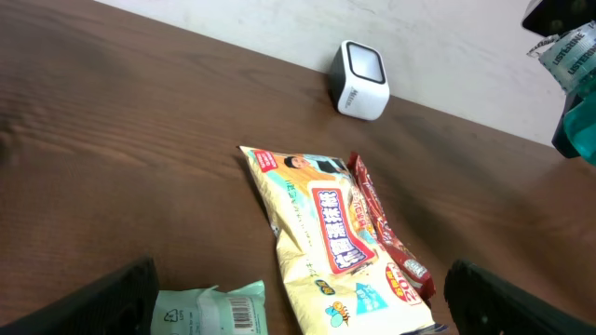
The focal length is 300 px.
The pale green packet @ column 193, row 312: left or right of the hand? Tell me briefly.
Going by the photo, left.

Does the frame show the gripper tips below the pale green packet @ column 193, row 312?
No.

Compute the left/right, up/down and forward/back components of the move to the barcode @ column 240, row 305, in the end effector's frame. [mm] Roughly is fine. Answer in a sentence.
Move the gripper 40 mm left, 103 mm down and 72 mm forward.

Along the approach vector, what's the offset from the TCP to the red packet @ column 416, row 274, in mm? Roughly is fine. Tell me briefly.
Looks like 135 mm.

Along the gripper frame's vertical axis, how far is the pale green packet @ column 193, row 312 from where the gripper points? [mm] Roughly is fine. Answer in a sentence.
Move 93 mm down.

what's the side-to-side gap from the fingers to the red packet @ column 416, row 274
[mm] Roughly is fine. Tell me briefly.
Maybe 107 mm right.

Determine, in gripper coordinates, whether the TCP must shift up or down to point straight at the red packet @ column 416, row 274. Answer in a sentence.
The gripper should go down.

